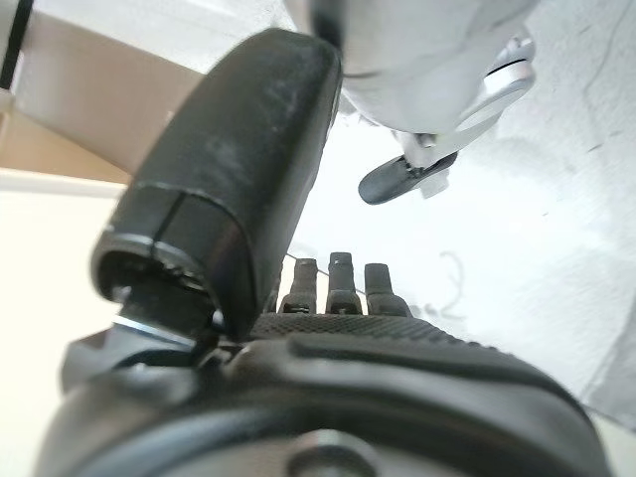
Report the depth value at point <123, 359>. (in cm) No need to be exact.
5 cm
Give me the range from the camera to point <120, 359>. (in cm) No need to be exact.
5 cm
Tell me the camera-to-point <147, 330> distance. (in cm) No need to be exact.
5 cm
